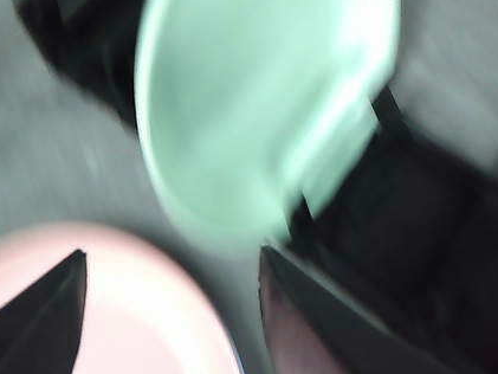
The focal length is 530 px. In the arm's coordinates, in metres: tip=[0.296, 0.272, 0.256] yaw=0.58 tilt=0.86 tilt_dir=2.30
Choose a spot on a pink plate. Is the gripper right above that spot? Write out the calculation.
Pink plate: at (157, 361)
Where the gripper would land: (229, 353)
Error right in the picture ≈ -0.043 m
Error up in the picture ≈ -0.002 m
Picture right, in the arm's axes = (cos(yaw), sin(yaw)) = (cos(0.58), sin(0.58)) = (0.836, 0.548)
Picture up, in the arm's axes = (-sin(yaw), cos(yaw)) = (-0.548, 0.836)
Move = error right * picture right + error up * picture up = -0.043 * (0.836, 0.548) + (-0.002) * (-0.548, 0.836) = (-0.035, -0.025) m
Goal = tip + move = (0.296, 0.272) + (-0.035, -0.025) = (0.261, 0.247) m
Length of the move = sqrt((-0.035)^2 + (-0.025)^2) = 0.043 m
Lined up (within 0.02 m)? 0.043 >= 0.02, so no
